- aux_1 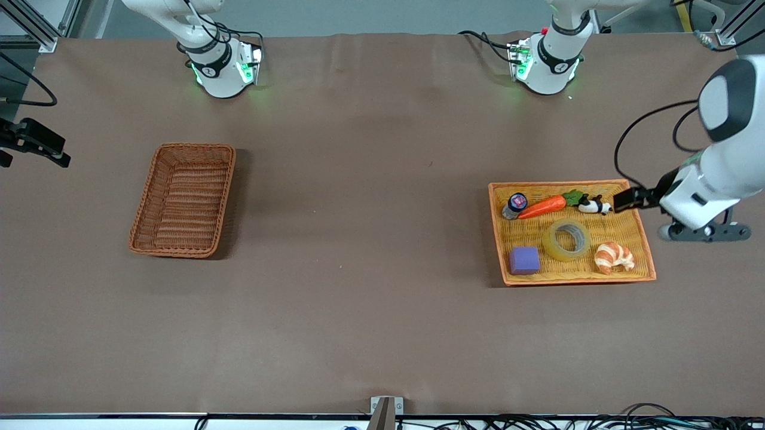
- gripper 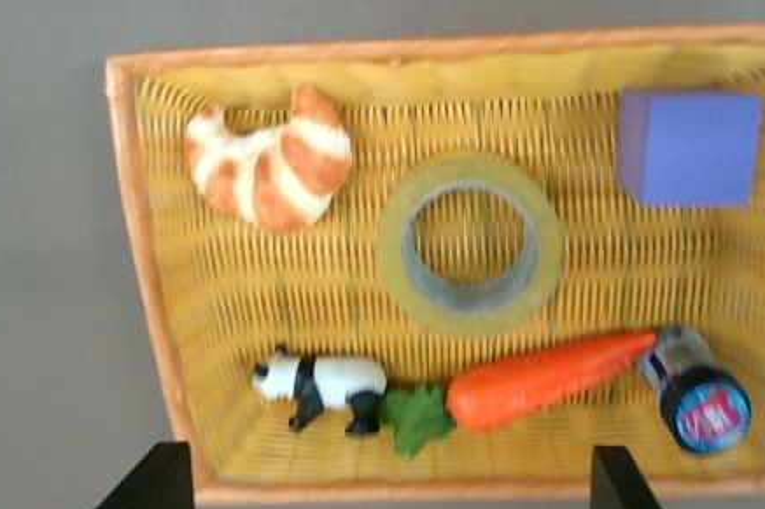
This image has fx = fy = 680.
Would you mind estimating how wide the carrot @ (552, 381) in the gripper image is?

36 mm

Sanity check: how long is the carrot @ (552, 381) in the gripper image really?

137 mm

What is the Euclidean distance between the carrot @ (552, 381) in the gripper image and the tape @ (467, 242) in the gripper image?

106 mm

